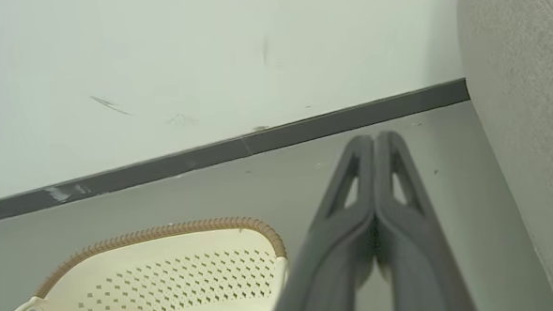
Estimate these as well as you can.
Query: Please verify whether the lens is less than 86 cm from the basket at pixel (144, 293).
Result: Yes.
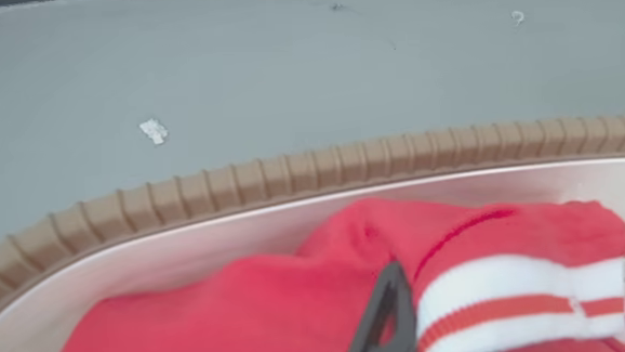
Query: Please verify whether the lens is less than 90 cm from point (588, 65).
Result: Yes.
